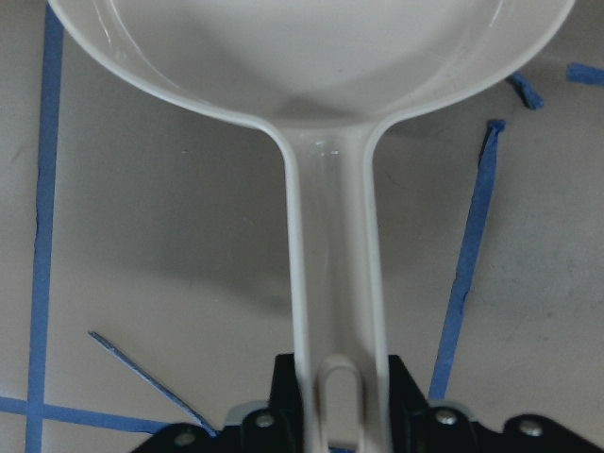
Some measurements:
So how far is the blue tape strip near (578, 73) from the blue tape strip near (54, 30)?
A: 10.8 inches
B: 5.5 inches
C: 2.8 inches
A: 10.8 inches
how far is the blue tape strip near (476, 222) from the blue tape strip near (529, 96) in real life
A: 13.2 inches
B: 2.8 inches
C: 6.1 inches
B: 2.8 inches
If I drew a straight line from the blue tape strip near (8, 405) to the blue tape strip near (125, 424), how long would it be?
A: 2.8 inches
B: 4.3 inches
A: 2.8 inches
